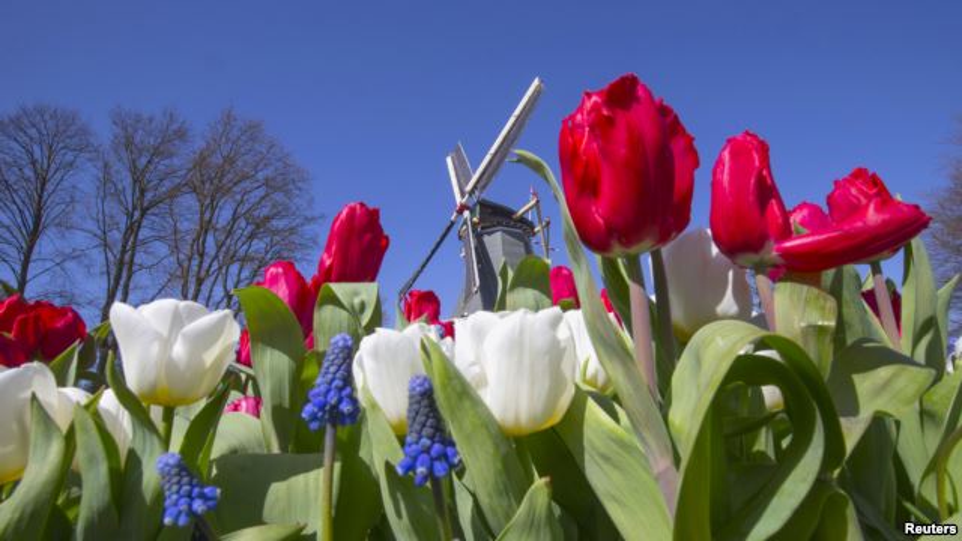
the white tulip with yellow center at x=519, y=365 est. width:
5.6 cm.
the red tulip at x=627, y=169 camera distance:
39.5 cm.
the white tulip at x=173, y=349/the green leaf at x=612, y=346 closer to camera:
The green leaf.
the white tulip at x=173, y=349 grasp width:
5.5 cm.
